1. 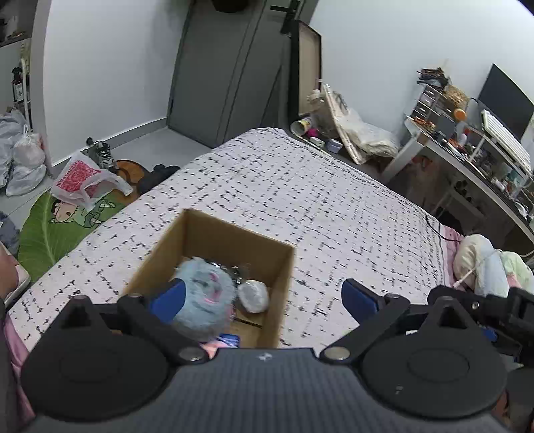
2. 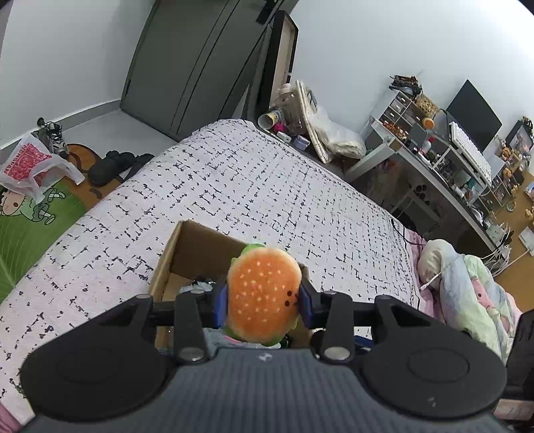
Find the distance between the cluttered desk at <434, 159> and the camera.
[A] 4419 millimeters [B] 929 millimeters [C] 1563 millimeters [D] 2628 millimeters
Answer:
[B]
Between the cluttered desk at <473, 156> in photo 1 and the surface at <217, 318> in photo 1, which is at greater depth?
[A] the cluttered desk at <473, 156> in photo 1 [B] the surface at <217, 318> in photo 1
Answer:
[A]
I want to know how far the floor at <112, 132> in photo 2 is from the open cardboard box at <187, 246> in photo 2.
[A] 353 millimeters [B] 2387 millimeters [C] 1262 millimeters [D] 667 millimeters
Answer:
[C]
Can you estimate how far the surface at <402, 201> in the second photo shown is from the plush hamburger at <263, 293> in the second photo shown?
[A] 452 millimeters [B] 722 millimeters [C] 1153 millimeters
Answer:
[C]
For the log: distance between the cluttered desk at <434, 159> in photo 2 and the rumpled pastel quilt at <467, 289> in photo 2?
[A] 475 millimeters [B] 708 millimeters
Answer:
[B]
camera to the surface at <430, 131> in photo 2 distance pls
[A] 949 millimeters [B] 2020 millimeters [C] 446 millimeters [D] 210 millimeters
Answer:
[A]
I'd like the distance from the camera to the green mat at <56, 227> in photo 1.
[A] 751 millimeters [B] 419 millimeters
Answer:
[A]
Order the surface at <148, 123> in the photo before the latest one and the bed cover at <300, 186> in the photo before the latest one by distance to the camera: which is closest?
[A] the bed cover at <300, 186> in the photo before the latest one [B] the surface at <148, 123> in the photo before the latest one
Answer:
[A]
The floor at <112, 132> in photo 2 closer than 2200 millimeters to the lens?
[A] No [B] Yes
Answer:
[B]
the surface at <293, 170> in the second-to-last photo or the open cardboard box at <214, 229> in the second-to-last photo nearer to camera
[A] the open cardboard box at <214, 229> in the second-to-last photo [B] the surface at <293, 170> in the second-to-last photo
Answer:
[A]
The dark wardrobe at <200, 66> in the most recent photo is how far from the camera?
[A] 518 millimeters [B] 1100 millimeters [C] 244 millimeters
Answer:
[B]
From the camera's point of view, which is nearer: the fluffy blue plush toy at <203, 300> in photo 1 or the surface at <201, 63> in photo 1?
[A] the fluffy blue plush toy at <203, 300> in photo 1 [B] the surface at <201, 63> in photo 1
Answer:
[A]
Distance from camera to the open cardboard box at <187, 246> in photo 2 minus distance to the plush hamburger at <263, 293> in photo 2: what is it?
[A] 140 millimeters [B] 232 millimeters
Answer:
[A]
